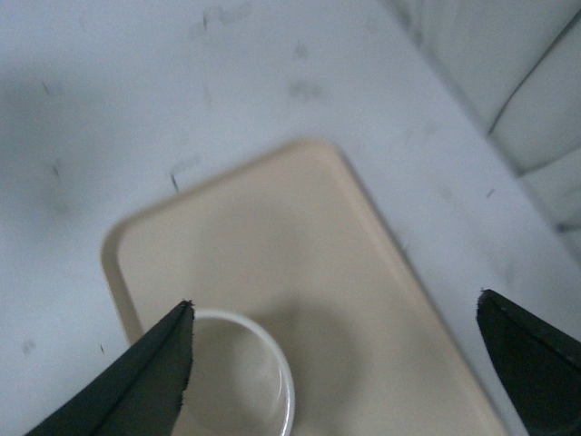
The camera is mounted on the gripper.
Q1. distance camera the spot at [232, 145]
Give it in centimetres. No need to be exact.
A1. approximately 31 cm

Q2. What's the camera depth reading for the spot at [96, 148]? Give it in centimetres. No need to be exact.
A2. approximately 31 cm

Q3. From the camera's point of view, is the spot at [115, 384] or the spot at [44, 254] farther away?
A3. the spot at [44, 254]

